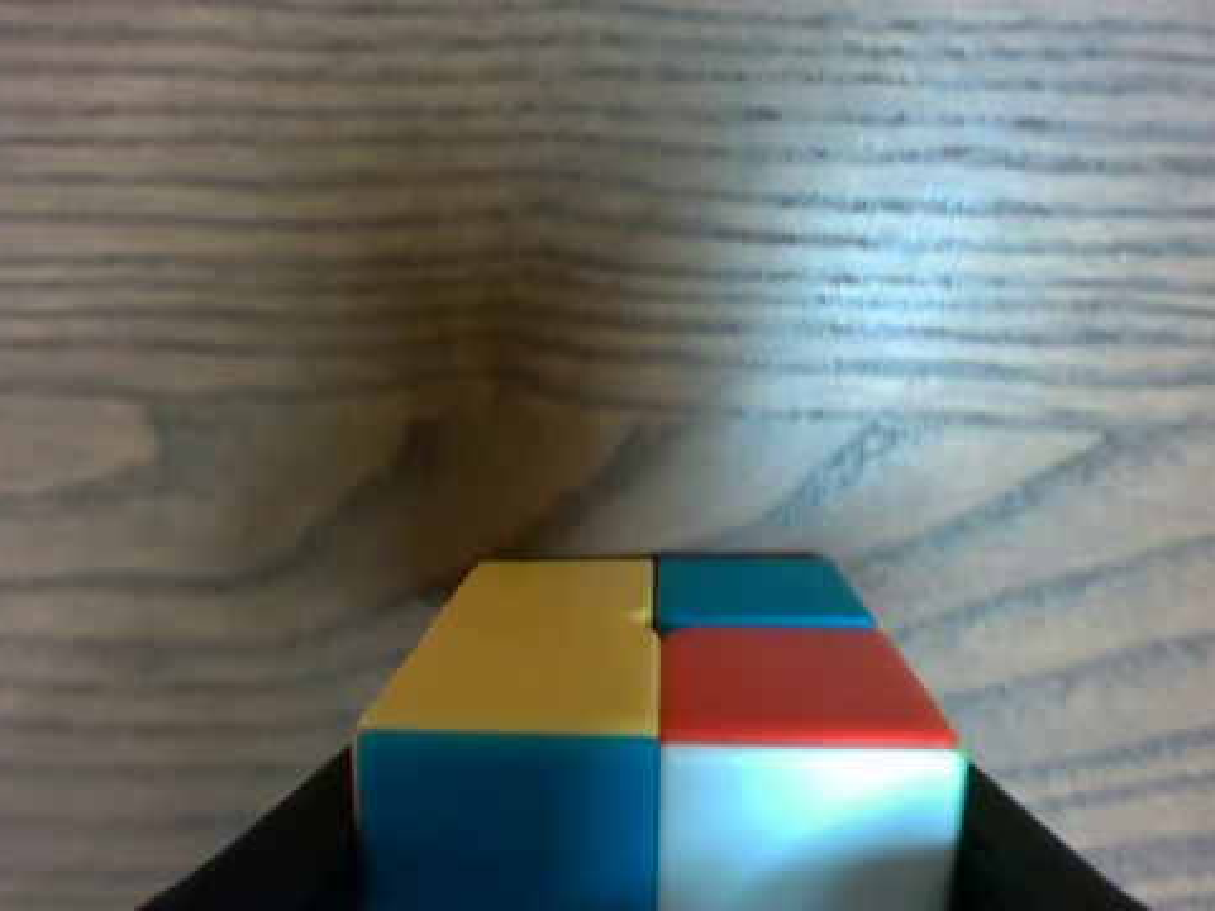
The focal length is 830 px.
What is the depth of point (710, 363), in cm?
11.2
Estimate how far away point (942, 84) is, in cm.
10.6
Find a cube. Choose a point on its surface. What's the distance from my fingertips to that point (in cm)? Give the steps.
Where the fingertips would meet: pixel (654, 749), depth ≈ 9.5 cm
Cube: pixel (816, 762), depth ≈ 6.6 cm
Ahead = object depth − fingertip depth = 6.6 − 9.5 = -2.9 cm
Right of the fingertips ≈ 1.3 cm
Down from the fingertips ≈ -0.9 cm
Distance = √(ahead² + right² + down²) = √((-2.9)² + 1.3² + (-0.9)²) = 3.3 cm
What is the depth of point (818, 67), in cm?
10.6
